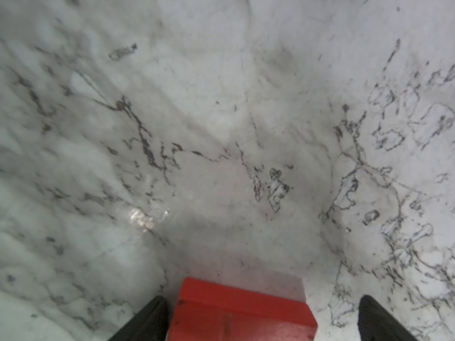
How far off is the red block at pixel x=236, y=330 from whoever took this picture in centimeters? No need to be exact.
8 cm.
